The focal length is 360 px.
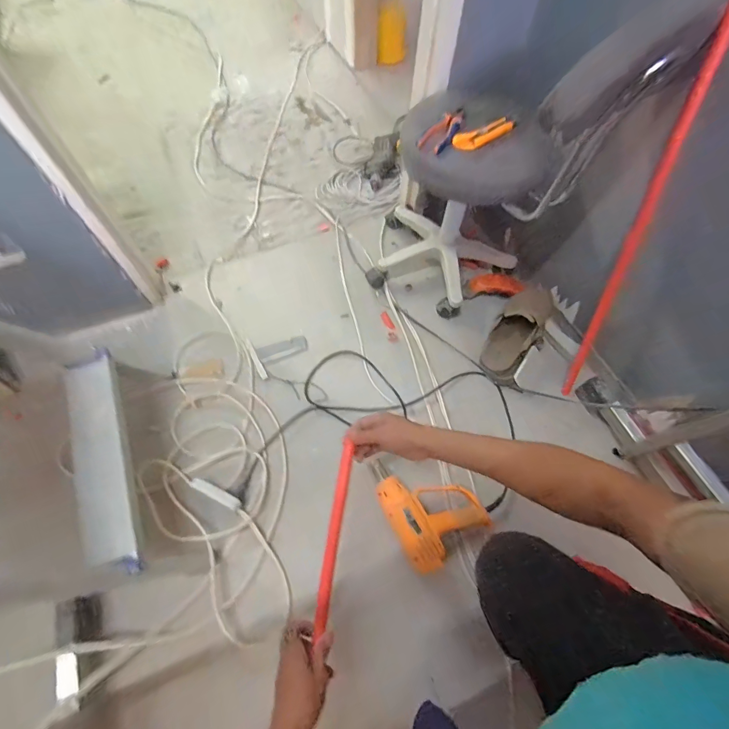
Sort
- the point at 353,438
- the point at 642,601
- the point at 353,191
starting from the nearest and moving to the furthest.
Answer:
the point at 642,601, the point at 353,438, the point at 353,191

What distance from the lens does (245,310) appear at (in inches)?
42.34

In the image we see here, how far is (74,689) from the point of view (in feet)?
1.97

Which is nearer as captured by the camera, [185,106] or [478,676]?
[478,676]

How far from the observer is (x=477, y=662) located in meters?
0.69

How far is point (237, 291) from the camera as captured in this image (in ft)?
3.67

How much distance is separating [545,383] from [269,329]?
775 millimetres

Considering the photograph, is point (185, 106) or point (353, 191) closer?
point (353, 191)

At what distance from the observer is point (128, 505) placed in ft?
2.05

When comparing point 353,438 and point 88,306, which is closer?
point 353,438

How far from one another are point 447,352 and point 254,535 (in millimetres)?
646

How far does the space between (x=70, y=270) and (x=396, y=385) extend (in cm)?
86.5

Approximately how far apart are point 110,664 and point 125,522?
0.886 feet

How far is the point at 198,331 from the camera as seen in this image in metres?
1.03

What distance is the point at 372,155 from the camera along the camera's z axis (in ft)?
4.71

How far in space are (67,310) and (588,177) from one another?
126.1cm

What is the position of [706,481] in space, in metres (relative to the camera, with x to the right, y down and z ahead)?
(0.648, 0.221, 0.685)

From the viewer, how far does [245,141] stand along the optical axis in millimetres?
1595

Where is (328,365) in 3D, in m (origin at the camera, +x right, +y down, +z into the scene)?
(-0.097, 0.003, 0.979)

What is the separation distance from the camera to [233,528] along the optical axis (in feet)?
2.49

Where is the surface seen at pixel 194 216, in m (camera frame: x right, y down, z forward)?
(-0.630, -0.547, 1.346)

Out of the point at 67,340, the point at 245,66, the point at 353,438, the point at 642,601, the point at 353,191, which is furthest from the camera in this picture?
the point at 245,66

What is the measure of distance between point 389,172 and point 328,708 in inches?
62.01
